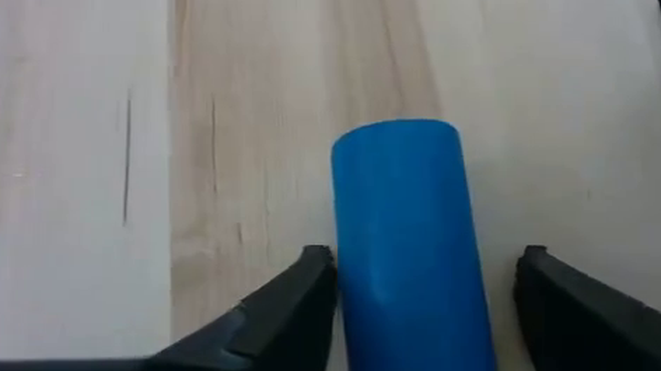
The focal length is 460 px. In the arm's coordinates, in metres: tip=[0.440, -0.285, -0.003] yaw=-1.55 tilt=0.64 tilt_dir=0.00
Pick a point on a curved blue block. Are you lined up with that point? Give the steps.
Curved blue block: at (415, 310)
Where the gripper would land if lowered straight down: (427, 267)
Offset right in the picture ≈ -0.005 m
Offset up in the picture ≈ -0.011 m
Picture right, in the arm's axes = (cos(yaw), sin(yaw)) = (cos(-1.55), sin(-1.55)) = (0.021, -1.000)
Picture up, in the arm's axes = (-sin(yaw), cos(yaw)) = (1.000, 0.021)
Move = offset right · picture right + offset up · picture up = -0.005 · (0.021, -1.000) + (-0.011) · (1.000, 0.021) = (-0.011, 0.005) m
Target = tip + move = (0.440, -0.285) + (-0.011, 0.005) = (0.429, -0.280) m
Length of the move = √((-0.011)² + 0.005²) = 0.012 m
Lined up (within 0.02 m)? 0.012 < 0.02, so yes
